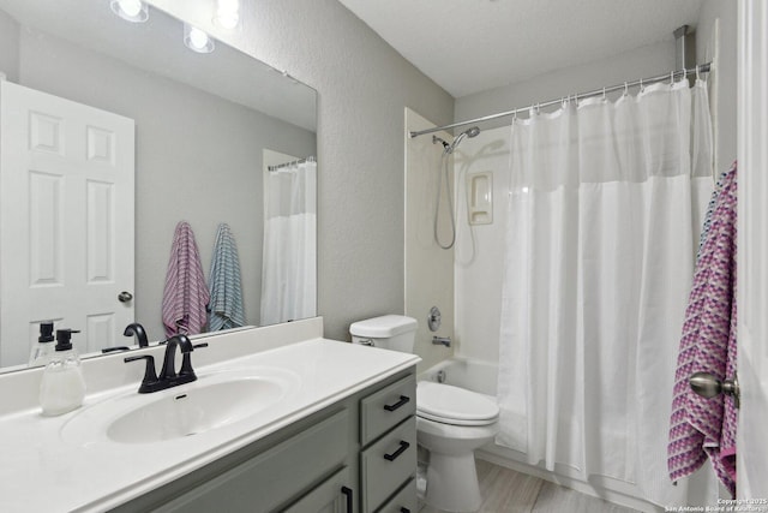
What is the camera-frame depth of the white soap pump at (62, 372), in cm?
85.3
